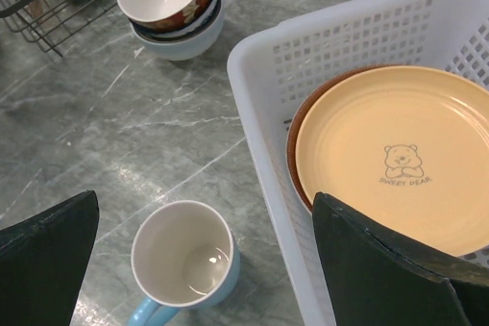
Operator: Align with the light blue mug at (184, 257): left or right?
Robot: left
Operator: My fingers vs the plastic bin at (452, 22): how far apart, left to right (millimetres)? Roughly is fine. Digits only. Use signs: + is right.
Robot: 240
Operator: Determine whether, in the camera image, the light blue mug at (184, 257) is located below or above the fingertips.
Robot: Below
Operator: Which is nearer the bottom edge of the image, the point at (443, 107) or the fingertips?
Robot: The fingertips
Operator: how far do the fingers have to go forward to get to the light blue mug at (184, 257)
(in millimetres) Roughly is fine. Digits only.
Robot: 80
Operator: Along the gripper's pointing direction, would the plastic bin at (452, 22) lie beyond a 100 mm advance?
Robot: Yes
